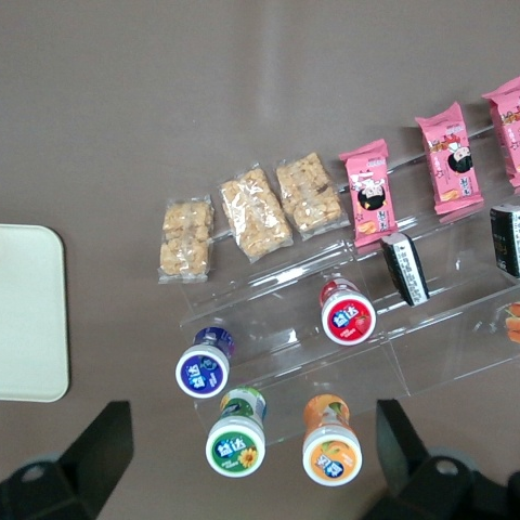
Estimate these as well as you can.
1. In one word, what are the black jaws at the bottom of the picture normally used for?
Gripping
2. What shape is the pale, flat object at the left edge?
rectangle with rounded corners
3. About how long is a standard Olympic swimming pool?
50 metres
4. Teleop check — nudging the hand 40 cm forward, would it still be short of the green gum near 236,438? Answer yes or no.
no
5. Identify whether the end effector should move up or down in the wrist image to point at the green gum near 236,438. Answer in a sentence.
Shift down.
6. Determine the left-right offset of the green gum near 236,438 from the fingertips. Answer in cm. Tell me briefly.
3.5 cm to the left, roughly.
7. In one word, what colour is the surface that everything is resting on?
Grey
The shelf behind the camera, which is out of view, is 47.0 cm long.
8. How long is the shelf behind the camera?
47.0 cm
